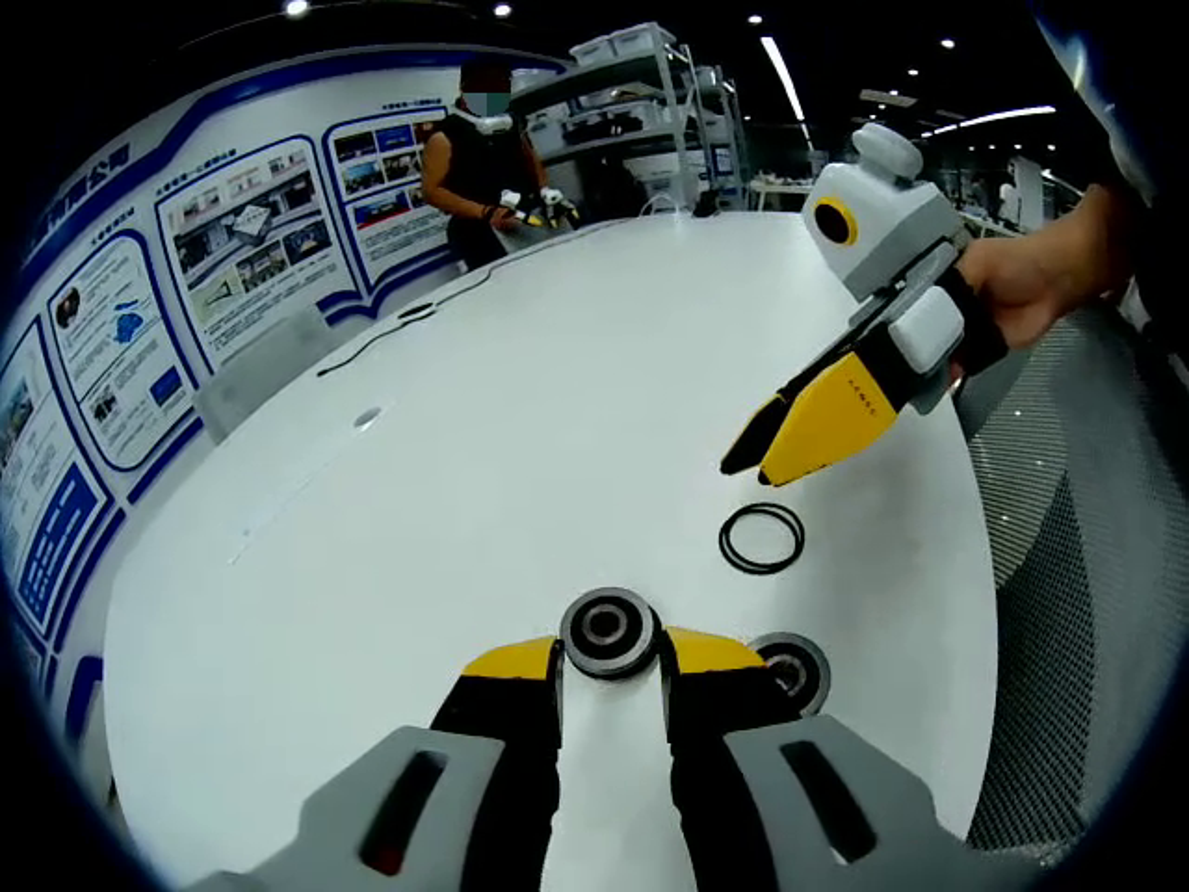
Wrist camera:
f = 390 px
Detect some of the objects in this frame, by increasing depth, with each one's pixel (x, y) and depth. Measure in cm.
- black rubber ring: [784, 513], 20.5 cm
- white plastic bin: [669, 184], 194.5 cm
- white plastic bin: [545, 132], 195.7 cm
- white plastic bin: [718, 131], 219.7 cm
- white plastic bin: [662, 164], 278.2 cm

